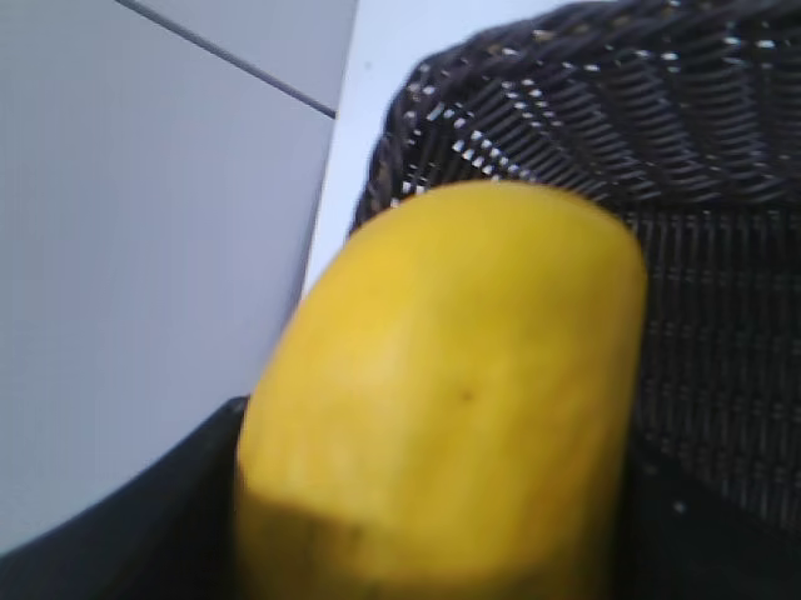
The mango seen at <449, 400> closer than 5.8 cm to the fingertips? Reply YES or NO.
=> YES
